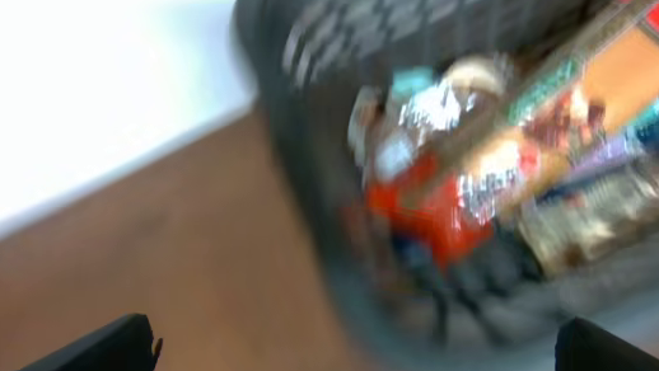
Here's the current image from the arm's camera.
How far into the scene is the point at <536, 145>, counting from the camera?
about 12.0 in
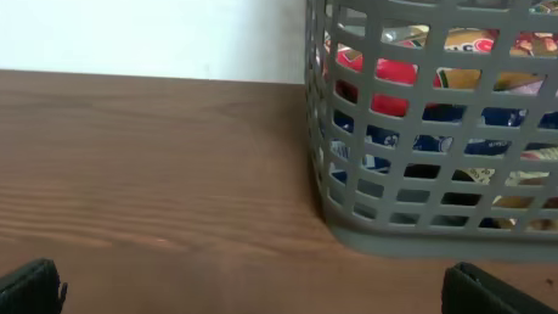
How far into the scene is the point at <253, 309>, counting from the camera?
about 11.0 in
